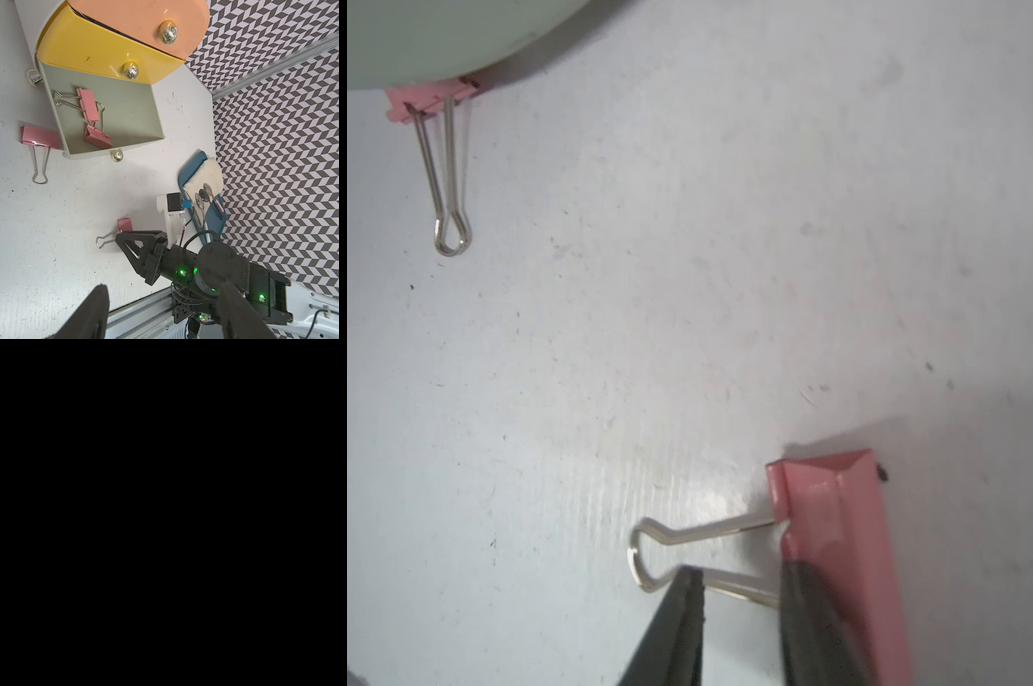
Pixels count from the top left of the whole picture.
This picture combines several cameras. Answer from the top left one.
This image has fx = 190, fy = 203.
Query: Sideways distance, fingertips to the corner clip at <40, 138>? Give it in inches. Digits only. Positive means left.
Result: 6.9
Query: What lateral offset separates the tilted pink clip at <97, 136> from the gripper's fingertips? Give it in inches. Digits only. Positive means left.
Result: 4.0
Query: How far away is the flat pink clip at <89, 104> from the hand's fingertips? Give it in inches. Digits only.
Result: 13.0
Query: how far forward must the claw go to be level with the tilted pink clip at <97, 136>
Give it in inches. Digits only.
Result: 11.1
